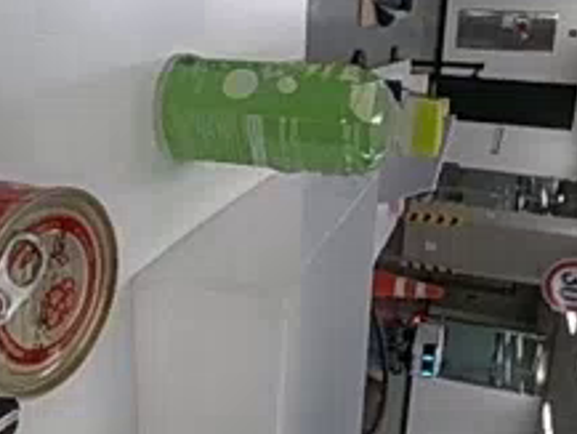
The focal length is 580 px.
I want to know how far point 546,107 is from the camera. Roughly is fine.
=> 1045 cm
Now determine: point 267,182 or point 219,419, which is farther from the camera?
=> Point 267,182
Tell me whether point 168,33 is closer to the camera than point 546,35.
=> Yes
Is point 466,262 nearer the camera than point 120,110 is?
=> No
